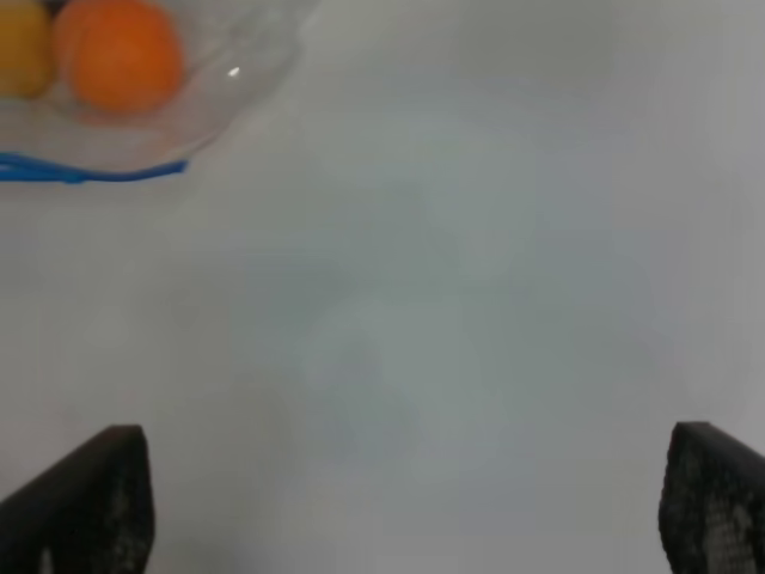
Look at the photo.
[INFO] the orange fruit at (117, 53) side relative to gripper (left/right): left
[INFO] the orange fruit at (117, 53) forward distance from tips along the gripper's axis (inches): 13.0
